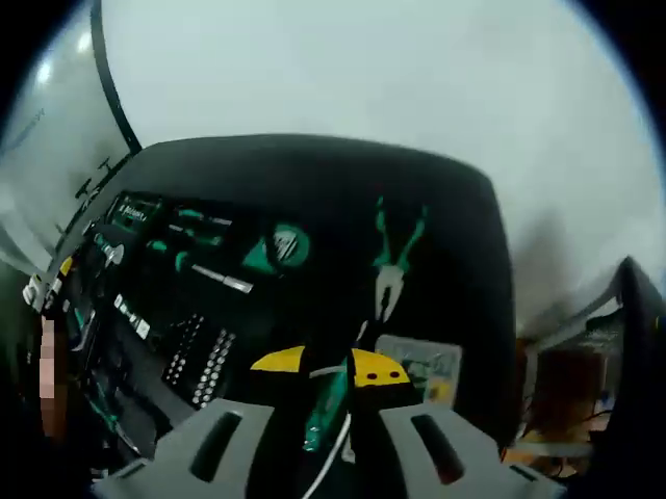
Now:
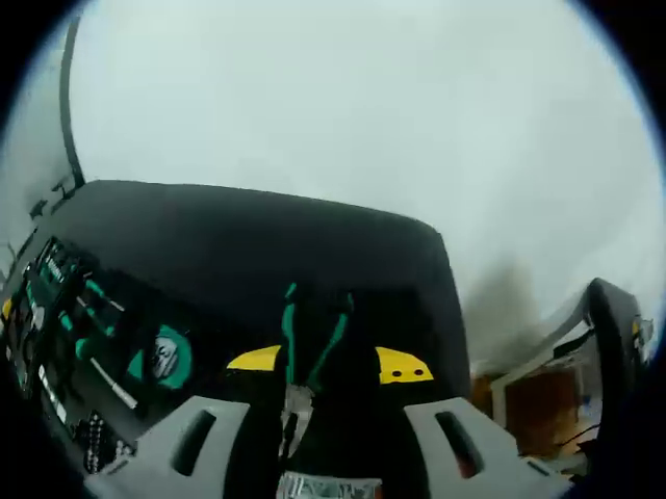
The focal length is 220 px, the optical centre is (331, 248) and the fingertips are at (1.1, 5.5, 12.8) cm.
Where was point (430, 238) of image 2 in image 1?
[481, 185]
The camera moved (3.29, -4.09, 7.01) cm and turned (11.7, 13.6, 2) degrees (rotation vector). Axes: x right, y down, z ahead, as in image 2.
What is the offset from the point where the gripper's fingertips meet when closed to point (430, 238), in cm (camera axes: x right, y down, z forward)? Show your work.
Same point in image 1: (481, 185)
Lens distortion: too large to triangulate
Depth ≈ 29.3 cm
Right of the camera ≈ 14.2 cm
Down from the camera ≈ -1.4 cm
Offset = (right, down, depth) − fingertips = (14.2, -1.4, 29.3) − (1.1, 5.5, 12.8) = (13.1, -6.9, 16.5) cm
If I closed now, would that point be between the fingertips? no
